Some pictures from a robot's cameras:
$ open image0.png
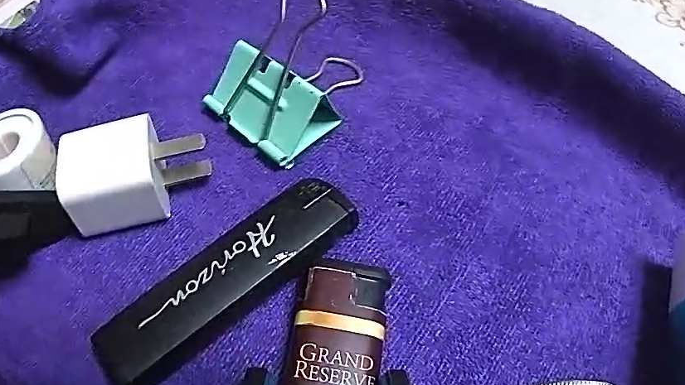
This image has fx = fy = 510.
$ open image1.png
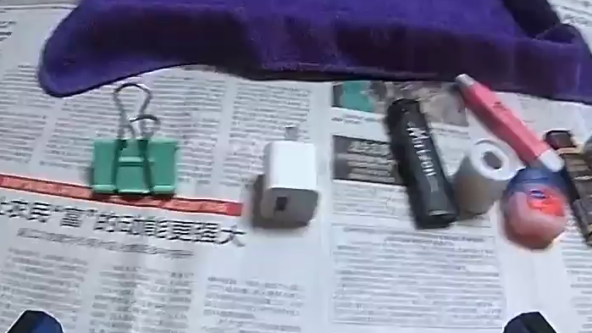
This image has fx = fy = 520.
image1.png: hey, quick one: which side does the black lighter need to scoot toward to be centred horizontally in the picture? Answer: left
